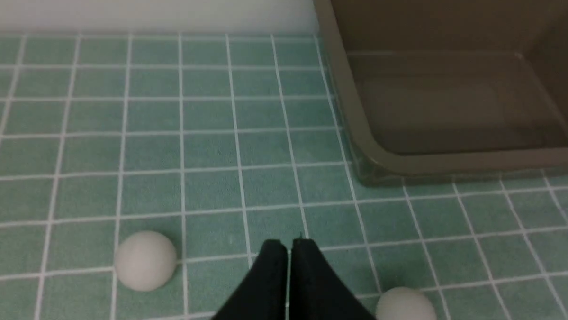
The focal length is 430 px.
Input: From the camera's point of view, is pixel (x=7, y=308) or pixel (x=390, y=36) farther away? Tell me briefly.
Output: Pixel (x=390, y=36).
Input: Depth of pixel (x=229, y=288) from the viewer? Tell me briefly.
Output: Estimated at 30.7 centimeters.
Input: Find which of pixel (x=471, y=286) and pixel (x=117, y=280) lies farther from the camera. Answer in a sentence.
Output: I think pixel (x=471, y=286).
Input: Are the camera and pixel (x=544, y=248) separated by more than 64 centimeters? True or false?
Output: false
Input: Could you check if pixel (x=183, y=120) is closer to the camera than 30 centimeters? True or false?
Output: false
Input: what's the real distance pixel (x=471, y=286) to pixel (x=7, y=308)
Answer in a sentence.
Output: My estimate is 33.7 centimeters.
Input: I'd like to know the distance between pixel (x=117, y=280) and pixel (x=390, y=36). Tell me briefly.
Output: Roughly 35.4 centimeters in a straight line.
